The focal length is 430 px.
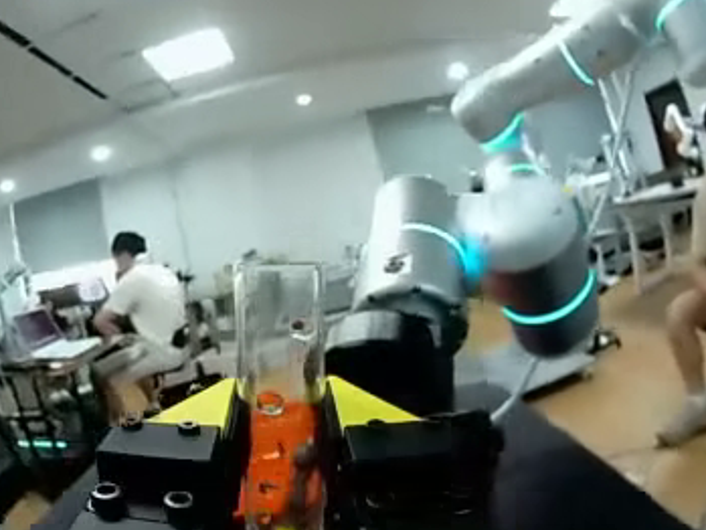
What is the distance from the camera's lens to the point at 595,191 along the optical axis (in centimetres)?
398.6

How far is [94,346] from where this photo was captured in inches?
73.21

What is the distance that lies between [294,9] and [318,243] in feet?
10.10

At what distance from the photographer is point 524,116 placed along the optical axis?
0.62 m

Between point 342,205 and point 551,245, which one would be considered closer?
point 551,245

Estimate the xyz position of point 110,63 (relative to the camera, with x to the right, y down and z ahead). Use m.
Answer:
(-1.732, -1.460, 2.509)

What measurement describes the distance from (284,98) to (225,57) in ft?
3.94

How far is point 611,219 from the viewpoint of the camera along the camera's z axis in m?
3.73

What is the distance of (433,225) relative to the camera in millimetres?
376

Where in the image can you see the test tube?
[278, 322]

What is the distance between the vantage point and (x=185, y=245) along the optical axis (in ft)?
16.73

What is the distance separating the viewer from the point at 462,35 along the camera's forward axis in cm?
374.9

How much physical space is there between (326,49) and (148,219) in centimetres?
316.9

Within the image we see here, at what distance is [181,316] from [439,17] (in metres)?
3.19

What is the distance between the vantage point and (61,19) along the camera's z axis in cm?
174.8

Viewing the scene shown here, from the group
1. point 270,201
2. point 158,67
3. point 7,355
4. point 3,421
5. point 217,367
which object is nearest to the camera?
point 3,421

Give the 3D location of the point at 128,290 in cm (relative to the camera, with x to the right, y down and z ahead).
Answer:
(-126.0, 16.7, 220.2)

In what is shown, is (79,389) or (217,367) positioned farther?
(217,367)
